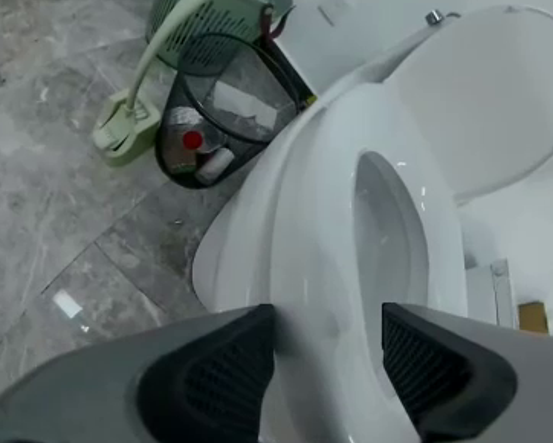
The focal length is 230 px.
Relative to the camera, pixel x=176, y=188 sits at a depth of 542 mm.
Measured from the camera, pixel x=485, y=127 is 305 mm away.
From where the picture was taken, pixel x=341, y=42 is about 630 mm away.
Pixel x=239, y=93 appears at a camera distance of 714 mm.
From the camera's viewpoint, the closer of pixel x=459, y=168 and pixel x=171, y=119 is pixel x=459, y=168.
The distance from the camera to pixel x=237, y=89 is 716 mm.
The straight-line distance between pixel x=341, y=42 and pixel x=176, y=188 is 705 mm.
